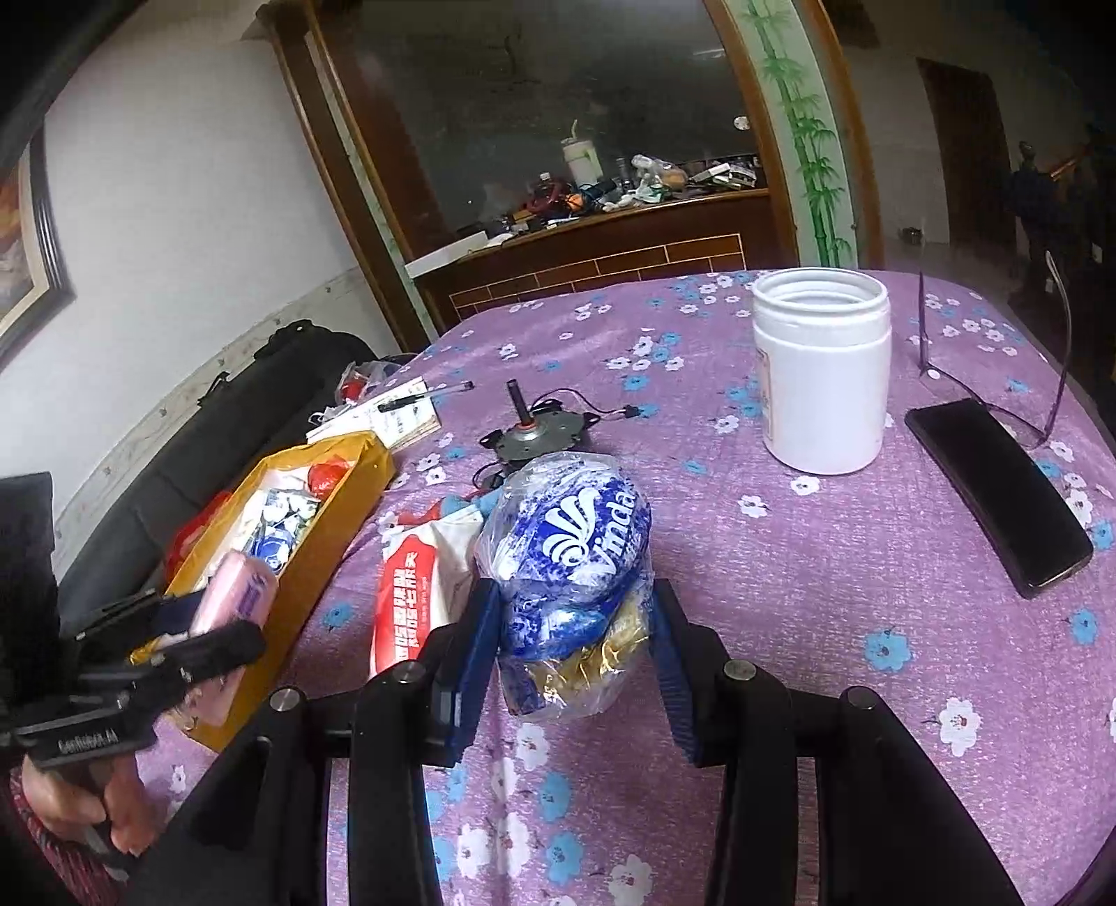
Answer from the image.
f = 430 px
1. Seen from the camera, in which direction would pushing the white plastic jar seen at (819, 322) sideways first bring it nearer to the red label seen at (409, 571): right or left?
left
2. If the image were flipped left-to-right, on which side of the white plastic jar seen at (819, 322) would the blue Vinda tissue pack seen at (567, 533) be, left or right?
right
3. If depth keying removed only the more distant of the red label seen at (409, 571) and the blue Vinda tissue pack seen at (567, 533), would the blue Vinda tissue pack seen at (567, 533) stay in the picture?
yes
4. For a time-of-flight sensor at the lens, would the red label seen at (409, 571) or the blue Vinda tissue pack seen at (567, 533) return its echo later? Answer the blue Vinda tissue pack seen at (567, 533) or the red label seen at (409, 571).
the red label
